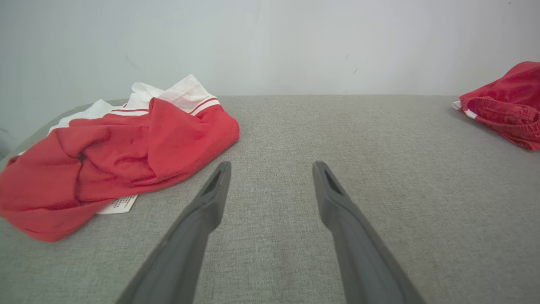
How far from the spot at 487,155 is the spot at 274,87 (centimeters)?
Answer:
42.7 cm
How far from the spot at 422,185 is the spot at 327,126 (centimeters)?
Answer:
12.8 cm
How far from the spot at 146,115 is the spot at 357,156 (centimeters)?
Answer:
24.2 cm
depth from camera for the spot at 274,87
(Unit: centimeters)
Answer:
54.1 cm
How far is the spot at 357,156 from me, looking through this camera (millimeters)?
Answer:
235 mm
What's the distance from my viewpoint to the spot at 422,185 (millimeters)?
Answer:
206 mm
